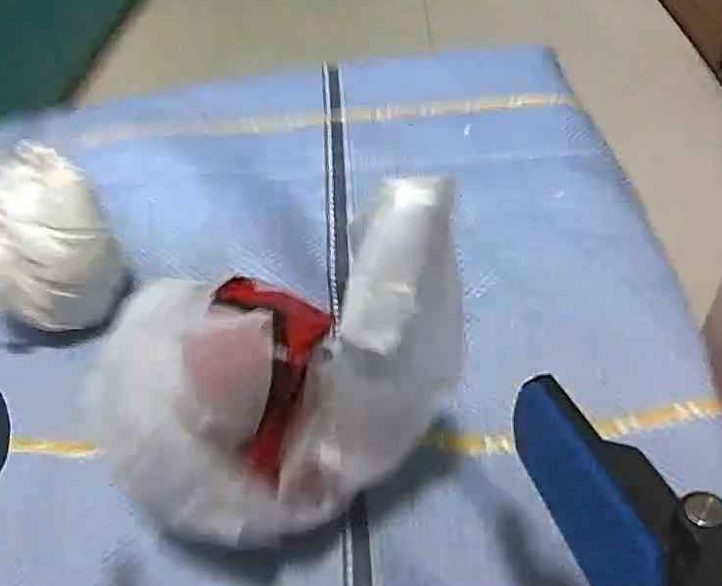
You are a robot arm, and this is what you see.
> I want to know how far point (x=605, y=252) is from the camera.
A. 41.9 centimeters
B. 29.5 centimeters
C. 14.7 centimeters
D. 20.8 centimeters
D
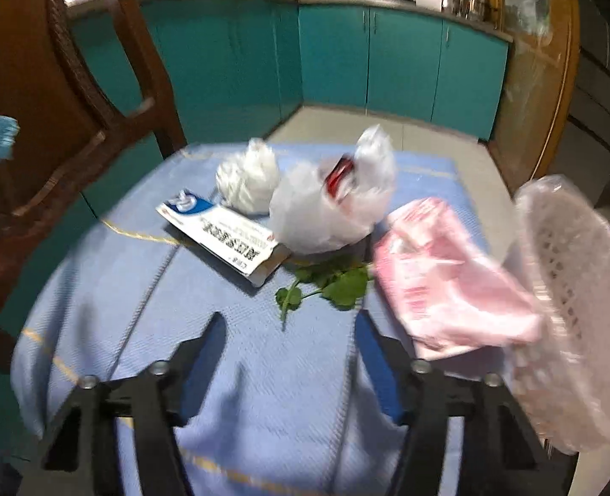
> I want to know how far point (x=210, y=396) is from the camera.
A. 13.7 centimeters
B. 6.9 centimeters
A
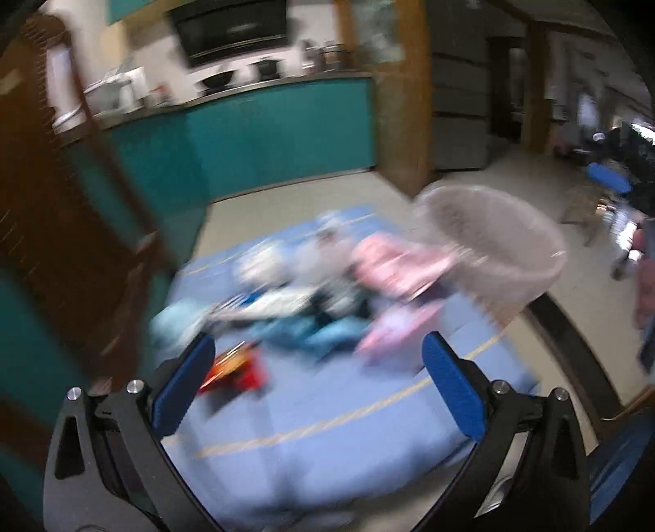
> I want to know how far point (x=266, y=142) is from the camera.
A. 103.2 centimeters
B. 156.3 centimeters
B
